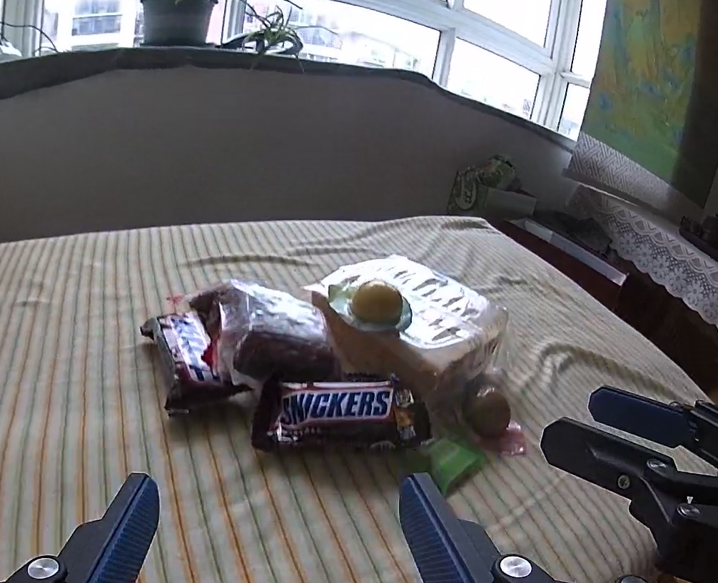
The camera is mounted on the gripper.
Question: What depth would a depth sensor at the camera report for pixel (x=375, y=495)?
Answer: About 0.169 m.

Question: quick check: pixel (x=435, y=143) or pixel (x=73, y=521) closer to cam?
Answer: Pixel (x=73, y=521).

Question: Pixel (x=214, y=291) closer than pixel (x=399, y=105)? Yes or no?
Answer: Yes.

